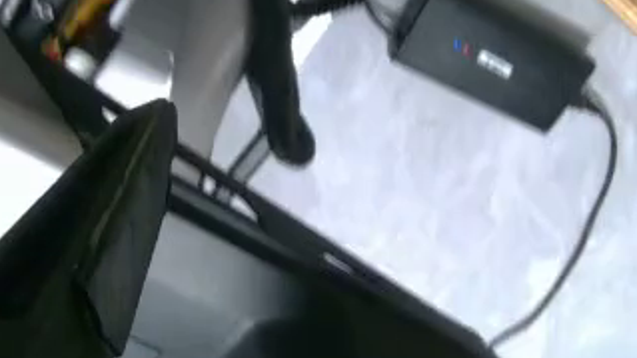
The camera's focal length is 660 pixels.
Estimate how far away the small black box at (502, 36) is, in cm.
69.6
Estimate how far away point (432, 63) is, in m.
0.689
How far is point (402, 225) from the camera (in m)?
0.837
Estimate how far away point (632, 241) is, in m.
0.871
